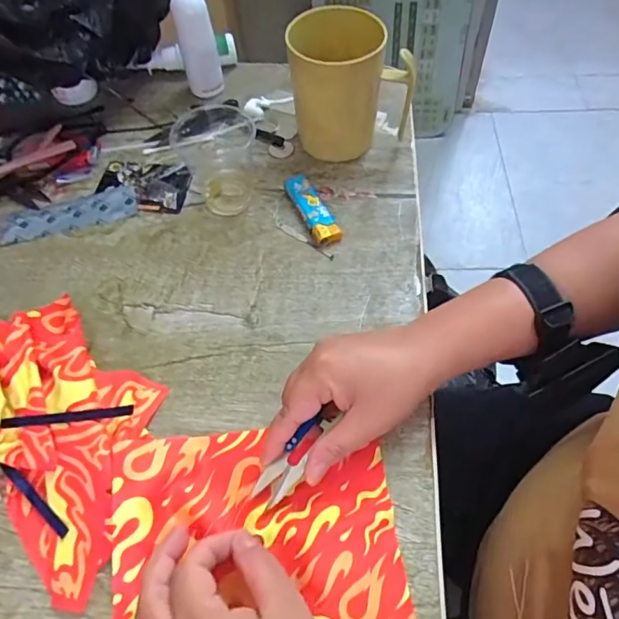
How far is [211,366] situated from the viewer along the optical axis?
38.6 cm

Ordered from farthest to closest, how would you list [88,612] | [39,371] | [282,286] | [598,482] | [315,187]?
[315,187] > [282,286] > [39,371] > [88,612] > [598,482]

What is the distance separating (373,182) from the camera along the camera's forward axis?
1.570 ft

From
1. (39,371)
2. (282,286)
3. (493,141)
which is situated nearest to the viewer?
(39,371)

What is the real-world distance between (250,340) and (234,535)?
0.146 meters

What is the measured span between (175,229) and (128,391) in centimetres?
16.0

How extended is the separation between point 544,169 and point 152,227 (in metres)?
1.324

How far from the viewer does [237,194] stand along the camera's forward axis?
1.541ft

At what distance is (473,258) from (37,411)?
114.3 centimetres

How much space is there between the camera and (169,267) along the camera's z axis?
43.6 cm

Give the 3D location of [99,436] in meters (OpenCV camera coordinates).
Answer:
(-0.137, 0.084, 0.336)

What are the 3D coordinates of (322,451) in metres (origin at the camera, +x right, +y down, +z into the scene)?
(0.008, 0.088, 0.311)

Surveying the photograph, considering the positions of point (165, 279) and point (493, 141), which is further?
point (493, 141)

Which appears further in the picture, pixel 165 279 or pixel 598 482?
pixel 165 279

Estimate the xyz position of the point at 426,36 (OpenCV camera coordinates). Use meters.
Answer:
(0.312, -0.723, 1.331)

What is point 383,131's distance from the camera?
51.5cm

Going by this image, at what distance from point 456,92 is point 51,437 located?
1.494 metres

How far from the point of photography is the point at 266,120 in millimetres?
525

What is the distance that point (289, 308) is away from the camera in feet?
1.338

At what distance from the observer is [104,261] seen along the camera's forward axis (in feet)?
1.451

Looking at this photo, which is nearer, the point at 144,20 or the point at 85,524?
the point at 85,524

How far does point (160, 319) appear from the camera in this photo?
1.343ft

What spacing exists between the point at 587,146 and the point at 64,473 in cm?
167.0
